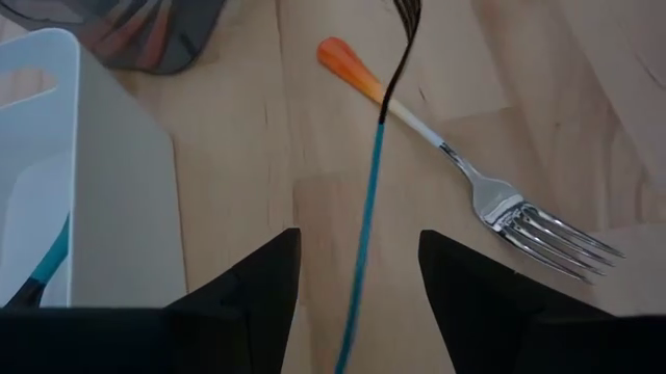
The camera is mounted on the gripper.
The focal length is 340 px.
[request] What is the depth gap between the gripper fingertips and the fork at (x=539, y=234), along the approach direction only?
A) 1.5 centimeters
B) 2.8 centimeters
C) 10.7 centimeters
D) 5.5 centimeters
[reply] D) 5.5 centimeters
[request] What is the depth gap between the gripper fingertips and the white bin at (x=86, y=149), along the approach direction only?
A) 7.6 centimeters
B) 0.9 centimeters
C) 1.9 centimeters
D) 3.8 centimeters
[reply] D) 3.8 centimeters
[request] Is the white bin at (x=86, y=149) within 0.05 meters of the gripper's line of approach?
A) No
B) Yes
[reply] A) No
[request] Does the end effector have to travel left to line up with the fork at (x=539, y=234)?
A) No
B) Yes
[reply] A) No
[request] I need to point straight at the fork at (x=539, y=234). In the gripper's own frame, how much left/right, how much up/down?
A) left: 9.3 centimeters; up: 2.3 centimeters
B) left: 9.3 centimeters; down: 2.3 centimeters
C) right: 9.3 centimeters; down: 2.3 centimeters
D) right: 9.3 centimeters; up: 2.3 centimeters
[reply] C) right: 9.3 centimeters; down: 2.3 centimeters
